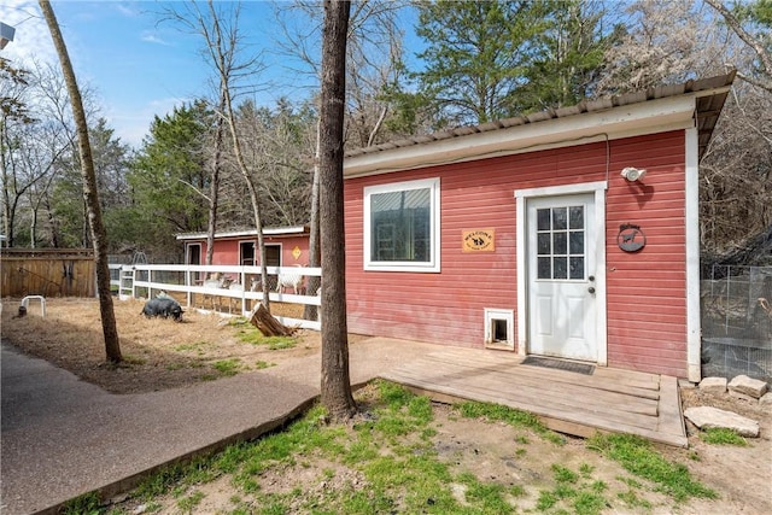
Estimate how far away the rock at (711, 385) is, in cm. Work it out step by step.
Edges: (698, 384), (727, 385)
Actual size: about 26.7 cm
Apparent size = sqrt((727 - 698)^2 + (385 - 384)^2) = 29 px
Focal length: about 390 px
Depth = focal length * actual size / apparent size = 390 * 26.7 / 29 = 359.1 cm
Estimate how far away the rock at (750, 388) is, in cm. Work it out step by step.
Edges: (730, 380), (766, 391)
Actual size: about 33.8 cm
Apparent size = sqrt((766 - 730)^2 + (391 - 380)^2) = 38 px
Depth = focal length * actual size / apparent size = 390 * 33.8 / 38 = 346.9 cm
